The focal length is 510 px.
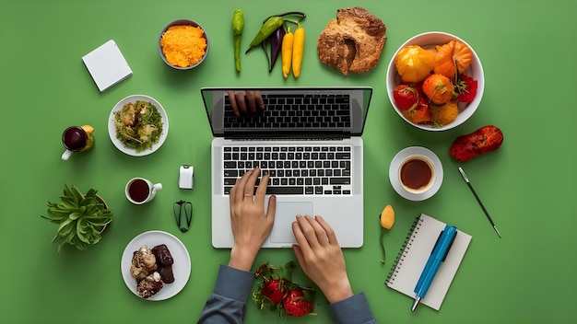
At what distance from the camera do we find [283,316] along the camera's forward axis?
4.50 ft

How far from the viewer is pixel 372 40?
4.58 ft

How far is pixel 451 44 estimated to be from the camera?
4.24ft

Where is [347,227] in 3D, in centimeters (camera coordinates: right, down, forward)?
(16, 18, 137)

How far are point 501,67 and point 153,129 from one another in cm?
97

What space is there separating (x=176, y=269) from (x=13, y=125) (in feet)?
2.03

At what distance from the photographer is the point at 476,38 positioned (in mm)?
1419

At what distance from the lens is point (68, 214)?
127 cm

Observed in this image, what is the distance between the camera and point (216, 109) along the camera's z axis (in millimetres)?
1295

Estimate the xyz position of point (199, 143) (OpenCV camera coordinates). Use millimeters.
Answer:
(-247, -52, 1408)

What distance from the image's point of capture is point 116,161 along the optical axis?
141cm

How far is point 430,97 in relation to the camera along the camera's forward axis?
125 centimetres

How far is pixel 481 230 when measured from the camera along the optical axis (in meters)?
1.39

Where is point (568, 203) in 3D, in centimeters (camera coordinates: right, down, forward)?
(77, 12, 140)

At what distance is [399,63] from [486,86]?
30 centimetres

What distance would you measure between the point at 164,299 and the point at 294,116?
1.99 feet

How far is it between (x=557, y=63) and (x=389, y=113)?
49cm

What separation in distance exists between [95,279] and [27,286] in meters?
0.20
